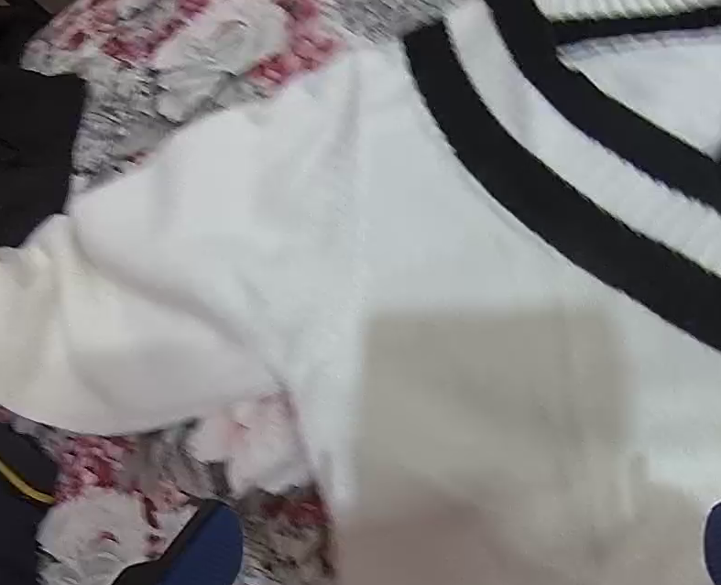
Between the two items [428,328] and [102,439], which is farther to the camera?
[102,439]

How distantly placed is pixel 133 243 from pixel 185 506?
0.408ft

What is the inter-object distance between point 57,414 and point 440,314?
21.6cm

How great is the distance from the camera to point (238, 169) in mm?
262

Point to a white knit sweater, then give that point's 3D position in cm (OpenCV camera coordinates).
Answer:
(572,317), at (7.3, 0.8, 18.7)

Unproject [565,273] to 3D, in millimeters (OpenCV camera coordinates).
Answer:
(73, -8, 194)

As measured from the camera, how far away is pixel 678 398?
159 millimetres

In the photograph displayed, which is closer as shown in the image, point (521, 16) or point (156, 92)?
point (521, 16)

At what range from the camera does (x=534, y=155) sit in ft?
0.703

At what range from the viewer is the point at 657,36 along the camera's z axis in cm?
21.0

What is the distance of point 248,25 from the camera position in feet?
1.045

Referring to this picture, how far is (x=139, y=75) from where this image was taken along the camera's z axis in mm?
339

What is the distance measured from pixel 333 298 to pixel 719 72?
19.1 centimetres

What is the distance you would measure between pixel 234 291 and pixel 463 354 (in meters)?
0.107

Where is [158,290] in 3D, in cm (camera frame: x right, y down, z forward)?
(-10.0, -0.3, 26.6)

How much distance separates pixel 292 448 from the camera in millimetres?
220

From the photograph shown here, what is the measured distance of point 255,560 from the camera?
0.660 feet

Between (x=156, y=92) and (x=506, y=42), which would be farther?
(x=156, y=92)
